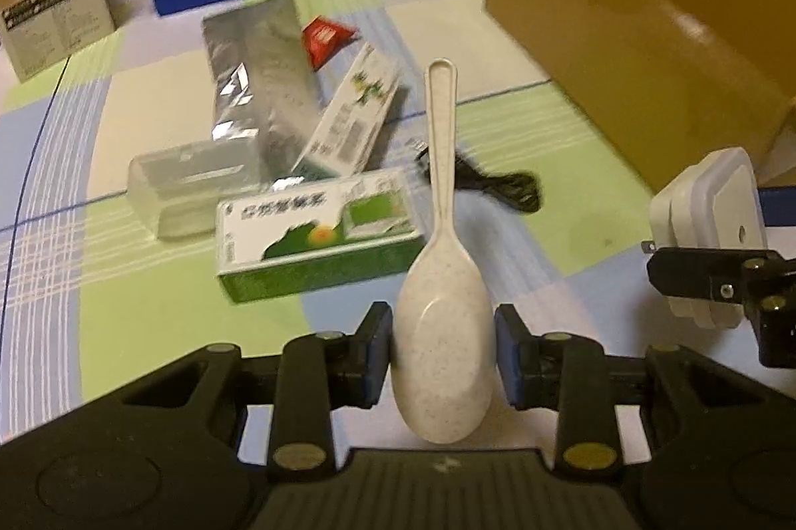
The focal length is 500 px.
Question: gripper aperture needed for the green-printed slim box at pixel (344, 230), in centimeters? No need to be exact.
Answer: Maybe 6cm.

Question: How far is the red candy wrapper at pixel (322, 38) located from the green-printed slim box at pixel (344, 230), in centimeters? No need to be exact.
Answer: 23cm or so.

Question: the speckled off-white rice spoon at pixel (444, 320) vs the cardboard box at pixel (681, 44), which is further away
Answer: The cardboard box, it's more distant.

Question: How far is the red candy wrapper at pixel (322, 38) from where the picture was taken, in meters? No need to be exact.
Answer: The red candy wrapper at pixel (322, 38) sits about 0.42m away.

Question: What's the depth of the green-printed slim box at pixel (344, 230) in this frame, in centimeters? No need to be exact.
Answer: Roughly 27cm.

